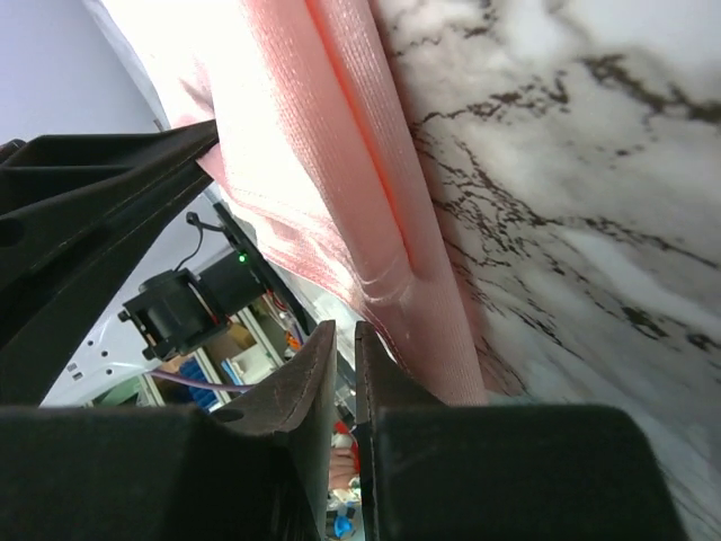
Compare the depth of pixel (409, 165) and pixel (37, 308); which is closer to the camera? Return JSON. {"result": "pixel (409, 165)"}
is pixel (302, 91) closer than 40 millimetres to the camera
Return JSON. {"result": false}
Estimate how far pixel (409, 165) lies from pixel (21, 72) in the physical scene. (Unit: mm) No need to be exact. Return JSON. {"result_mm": 631}
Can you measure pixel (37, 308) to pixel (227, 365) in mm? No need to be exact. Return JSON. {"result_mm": 2318}
